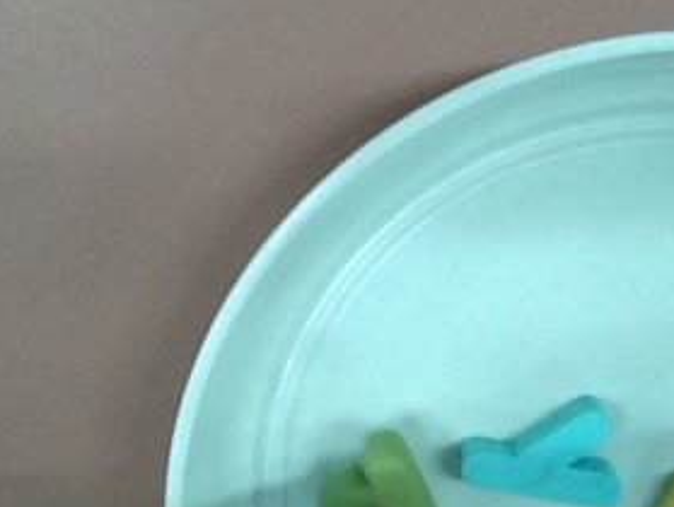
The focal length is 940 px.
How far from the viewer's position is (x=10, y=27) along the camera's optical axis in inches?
7.48

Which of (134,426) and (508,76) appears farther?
(134,426)

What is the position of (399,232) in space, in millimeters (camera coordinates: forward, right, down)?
(186, 13, -4)

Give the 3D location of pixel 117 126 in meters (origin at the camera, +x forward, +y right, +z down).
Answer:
(0.193, -0.044, -0.026)

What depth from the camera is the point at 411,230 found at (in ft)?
0.61

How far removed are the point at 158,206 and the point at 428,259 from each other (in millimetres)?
57

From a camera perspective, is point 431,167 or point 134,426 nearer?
point 431,167

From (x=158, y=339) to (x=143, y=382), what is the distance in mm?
11

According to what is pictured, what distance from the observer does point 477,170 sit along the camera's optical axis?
0.596ft

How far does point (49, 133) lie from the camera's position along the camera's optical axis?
0.20 meters

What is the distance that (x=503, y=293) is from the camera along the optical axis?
192 millimetres

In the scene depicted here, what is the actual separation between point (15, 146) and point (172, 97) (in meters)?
0.03

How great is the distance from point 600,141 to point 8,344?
0.13 meters

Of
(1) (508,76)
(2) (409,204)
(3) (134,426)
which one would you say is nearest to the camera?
(1) (508,76)

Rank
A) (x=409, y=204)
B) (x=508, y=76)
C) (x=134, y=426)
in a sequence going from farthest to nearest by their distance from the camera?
(x=134, y=426)
(x=409, y=204)
(x=508, y=76)

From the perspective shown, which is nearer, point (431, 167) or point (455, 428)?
point (431, 167)

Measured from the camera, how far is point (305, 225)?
0.17 metres

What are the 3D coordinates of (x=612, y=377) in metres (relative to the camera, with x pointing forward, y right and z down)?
(0.196, 0.059, 0.027)

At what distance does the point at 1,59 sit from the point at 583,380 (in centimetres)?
13.6

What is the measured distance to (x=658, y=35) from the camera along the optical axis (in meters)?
0.16

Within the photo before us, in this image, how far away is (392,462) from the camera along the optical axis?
19.8cm

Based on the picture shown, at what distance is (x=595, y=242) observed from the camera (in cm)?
18.8

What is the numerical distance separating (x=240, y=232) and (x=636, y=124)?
0.08 meters
